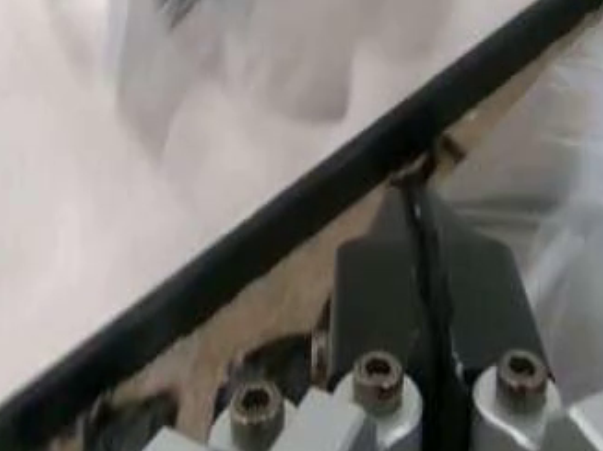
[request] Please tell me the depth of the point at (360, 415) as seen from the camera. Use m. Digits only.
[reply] 0.080
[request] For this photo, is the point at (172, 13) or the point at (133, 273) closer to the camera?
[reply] point at (172, 13)
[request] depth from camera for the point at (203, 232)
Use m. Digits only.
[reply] 0.453
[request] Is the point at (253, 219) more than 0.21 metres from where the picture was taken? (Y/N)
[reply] Y.
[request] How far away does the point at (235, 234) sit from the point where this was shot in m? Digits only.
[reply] 0.473
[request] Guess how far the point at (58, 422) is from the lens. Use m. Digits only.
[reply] 0.483
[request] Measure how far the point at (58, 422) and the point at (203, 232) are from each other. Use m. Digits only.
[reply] 0.163
